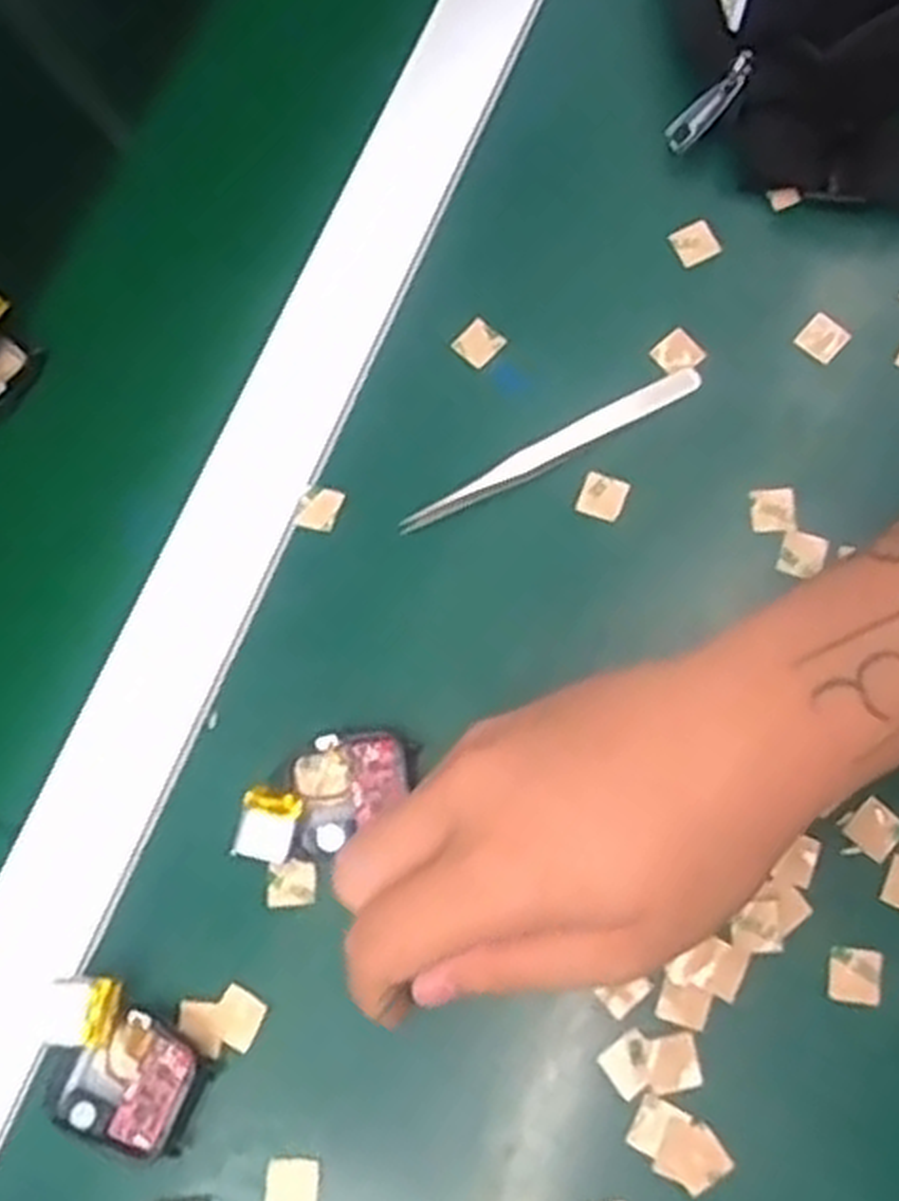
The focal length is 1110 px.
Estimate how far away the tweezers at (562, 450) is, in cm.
39.9
